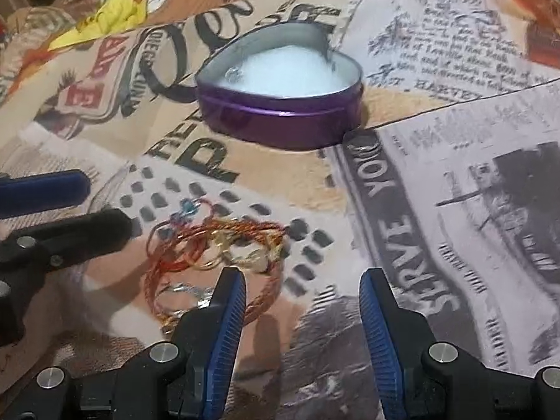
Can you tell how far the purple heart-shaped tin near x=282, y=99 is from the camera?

Roughly 7.9 inches from the viewpoint.

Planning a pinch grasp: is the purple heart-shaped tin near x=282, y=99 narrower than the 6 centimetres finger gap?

No

